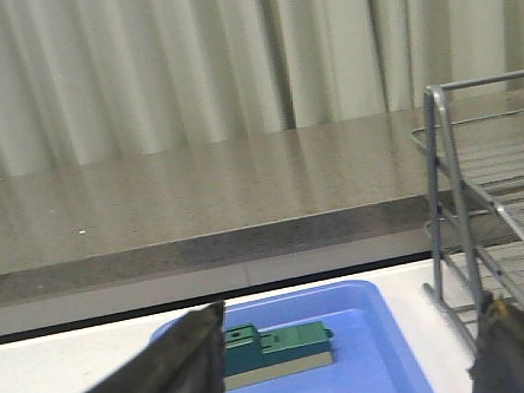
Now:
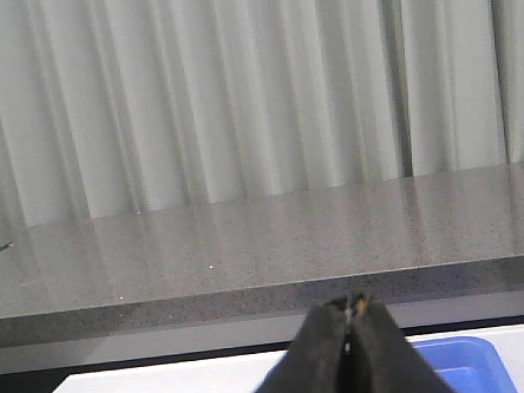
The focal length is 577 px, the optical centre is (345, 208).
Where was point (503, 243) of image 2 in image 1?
[383, 188]
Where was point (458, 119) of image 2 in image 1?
[337, 70]
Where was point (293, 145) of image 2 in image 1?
[168, 100]
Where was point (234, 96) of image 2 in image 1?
[97, 48]
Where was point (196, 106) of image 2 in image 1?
[54, 60]
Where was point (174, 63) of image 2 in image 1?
[23, 11]
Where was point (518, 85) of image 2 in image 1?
[393, 34]
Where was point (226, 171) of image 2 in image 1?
[94, 130]
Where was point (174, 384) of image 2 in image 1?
[50, 356]
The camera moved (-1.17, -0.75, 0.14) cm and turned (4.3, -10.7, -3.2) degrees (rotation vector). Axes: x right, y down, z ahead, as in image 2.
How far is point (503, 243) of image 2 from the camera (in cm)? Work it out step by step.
In image 1: (383, 188)
Lens distortion: small
Without the rotation = (383, 188) rotated by (-4.3, 10.7, 3.2) degrees = (494, 237)
Disparity in x = 494 - 503 = -9 px, too small to triangulate
Depth ≈ 78.1 cm
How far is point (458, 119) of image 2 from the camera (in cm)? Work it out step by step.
In image 1: (337, 70)
Lens distortion: small
Without the rotation = (337, 70) rotated by (-4.3, 10.7, 3.2) degrees = (452, 116)
Disparity in x = 452 - 458 = -6 px, too small to triangulate
Depth ≈ 127.0 cm
